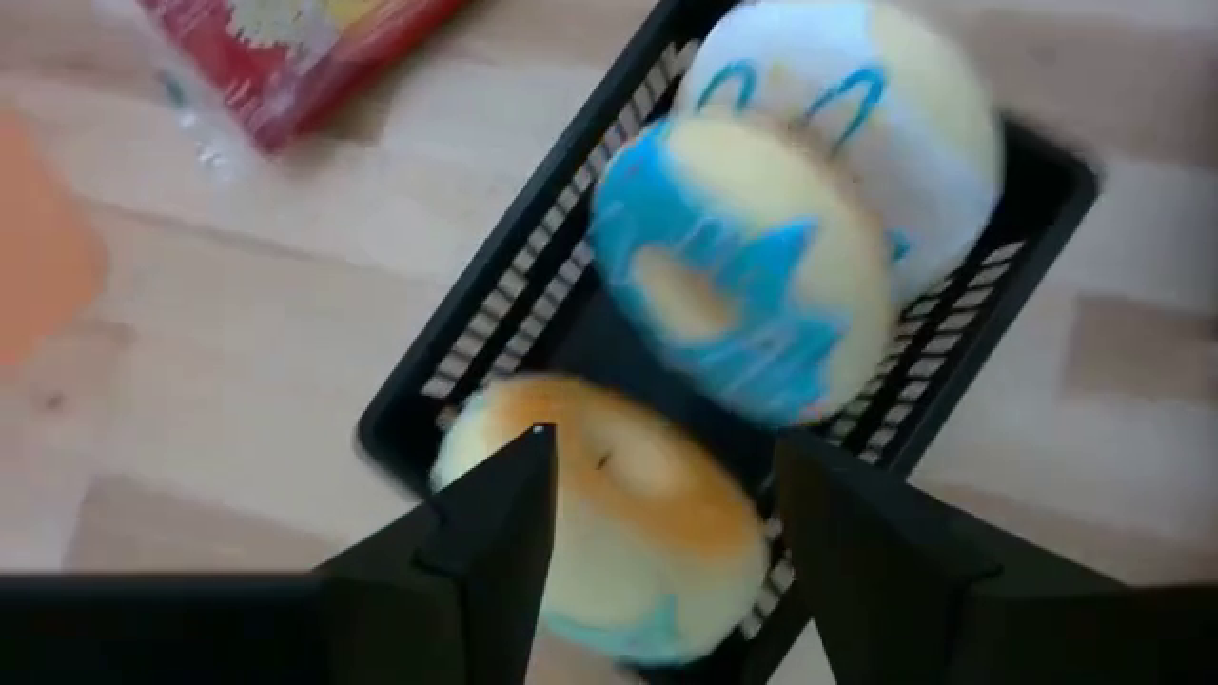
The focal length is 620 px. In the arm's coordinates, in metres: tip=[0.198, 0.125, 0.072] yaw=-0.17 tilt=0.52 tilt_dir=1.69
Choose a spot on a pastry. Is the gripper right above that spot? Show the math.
Pastry: pixel (628, 484)
Where the gripper would land: (684, 444)
Error right in the picture ≈ -0.012 m
Error up in the picture ≈ -0.008 m
Picture right, in the arm's axes = (cos(yaw), sin(yaw)) = (cos(-0.17), sin(-0.17)) = (0.986, -0.169)
Picture up, in the arm's axes = (-sin(yaw), cos(yaw)) = (0.169, 0.986)
Move = error right × picture right + error up × picture up = -0.012 × (0.986, -0.169) + (-0.008) × (0.169, 0.986) = (-0.013, -0.006) m
Goal = tip + move = (0.198, 0.125) + (-0.013, -0.006) = (0.185, 0.119) m
Distance to move = √((-0.013)² + (-0.006)²) = 0.014 m
Lined up (within 0.02 m)? 0.014 < 0.02, so yes
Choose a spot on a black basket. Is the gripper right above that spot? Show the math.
Black basket: pixel (476, 343)
Where the gripper would land: (684, 444)
Error right in the picture ≈ -0.058 m
Error up in the picture ≈ 0.028 m
Picture right, in the arm's axes = (cos(yaw), sin(yaw)) = (cos(-0.17), sin(-0.17)) = (0.986, -0.169)
Picture up, in the arm's axes = (-sin(yaw), cos(yaw)) = (0.169, 0.986)
Move = error right × picture right + error up × picture up = -0.058 × (0.986, -0.169) + 0.028 × (0.169, 0.986) = (-0.052, 0.037) m
Goal = tip + move = (0.198, 0.125) + (-0.052, 0.037) = (0.146, 0.162) m
Distance to move = √((-0.052)² + 0.037²) = 0.064 m
Lined up (within 0.02 m)? 0.064 ≥ 0.02, so no
